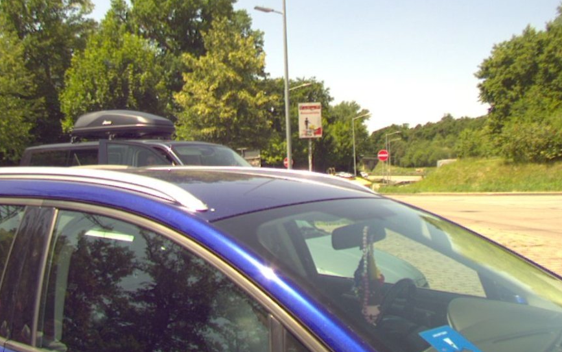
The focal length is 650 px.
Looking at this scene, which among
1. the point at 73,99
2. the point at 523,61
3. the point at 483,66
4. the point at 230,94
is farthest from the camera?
the point at 483,66

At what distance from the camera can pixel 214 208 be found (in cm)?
247

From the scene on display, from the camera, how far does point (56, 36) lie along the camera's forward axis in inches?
1878

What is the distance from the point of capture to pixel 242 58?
24.2m

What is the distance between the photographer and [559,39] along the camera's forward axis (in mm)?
49571

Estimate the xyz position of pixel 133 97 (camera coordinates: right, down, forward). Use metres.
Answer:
(-7.96, -4.13, 34.07)

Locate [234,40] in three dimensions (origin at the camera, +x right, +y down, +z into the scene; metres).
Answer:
(-1.88, -5.13, 25.17)

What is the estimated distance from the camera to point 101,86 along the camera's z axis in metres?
33.2

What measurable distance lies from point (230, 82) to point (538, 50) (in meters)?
33.0

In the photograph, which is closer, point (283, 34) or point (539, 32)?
point (283, 34)

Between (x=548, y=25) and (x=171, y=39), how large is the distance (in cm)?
4004

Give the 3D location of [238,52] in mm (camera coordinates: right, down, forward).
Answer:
(-1696, -4635, 24955)

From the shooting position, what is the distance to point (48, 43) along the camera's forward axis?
44.7 metres

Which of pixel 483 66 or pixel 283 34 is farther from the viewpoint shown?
pixel 483 66

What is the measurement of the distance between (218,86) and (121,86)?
38.4ft

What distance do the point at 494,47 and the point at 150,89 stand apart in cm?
3123

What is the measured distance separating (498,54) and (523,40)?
2.19 metres

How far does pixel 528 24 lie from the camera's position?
2003 inches

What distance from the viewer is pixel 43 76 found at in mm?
45253

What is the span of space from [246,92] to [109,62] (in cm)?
1250

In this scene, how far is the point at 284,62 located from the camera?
27379 mm

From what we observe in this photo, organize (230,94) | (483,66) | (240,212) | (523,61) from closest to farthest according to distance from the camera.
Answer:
(240,212), (230,94), (523,61), (483,66)
